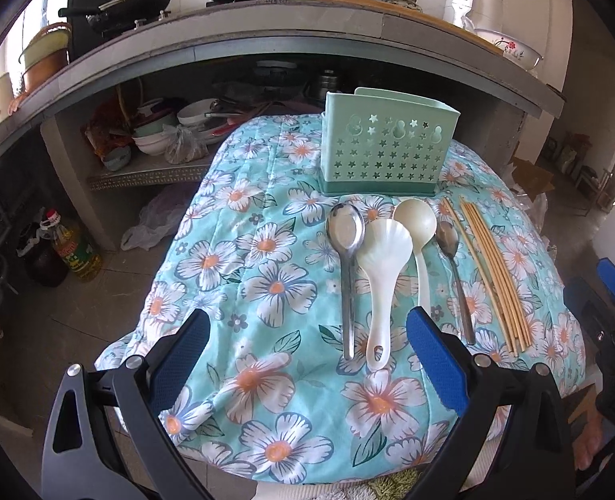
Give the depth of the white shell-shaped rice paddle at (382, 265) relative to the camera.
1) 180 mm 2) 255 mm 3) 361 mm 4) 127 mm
2
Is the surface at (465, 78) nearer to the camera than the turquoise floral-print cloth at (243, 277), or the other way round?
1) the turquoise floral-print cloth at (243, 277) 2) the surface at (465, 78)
1
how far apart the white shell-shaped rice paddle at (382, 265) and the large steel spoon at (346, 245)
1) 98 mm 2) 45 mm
2
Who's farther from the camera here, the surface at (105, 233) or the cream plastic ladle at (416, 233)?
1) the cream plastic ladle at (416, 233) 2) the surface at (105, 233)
2
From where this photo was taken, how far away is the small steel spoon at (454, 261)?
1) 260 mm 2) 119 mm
1
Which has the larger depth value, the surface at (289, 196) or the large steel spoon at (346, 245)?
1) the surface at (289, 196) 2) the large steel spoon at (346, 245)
1
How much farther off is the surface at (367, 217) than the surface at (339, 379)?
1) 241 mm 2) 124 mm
2
